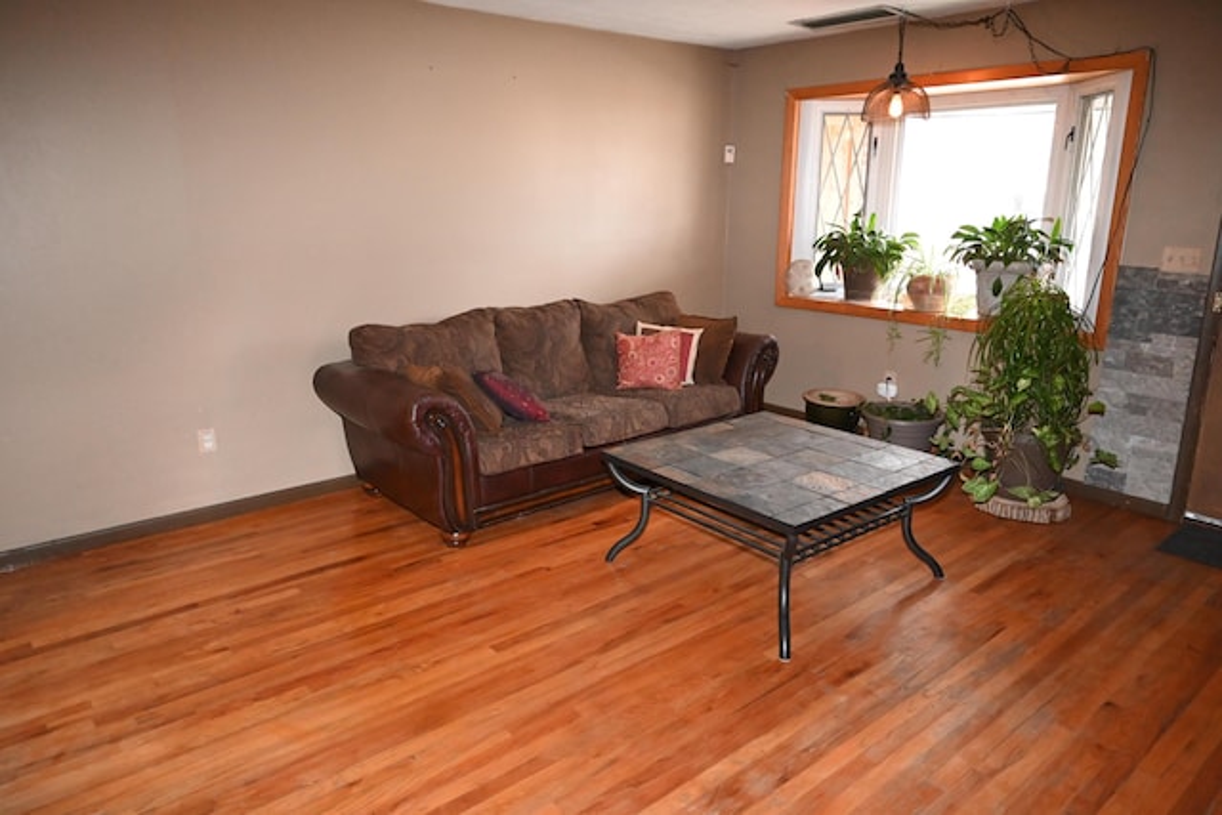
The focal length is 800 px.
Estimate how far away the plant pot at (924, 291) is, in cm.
478.1
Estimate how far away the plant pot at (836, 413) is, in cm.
473.8
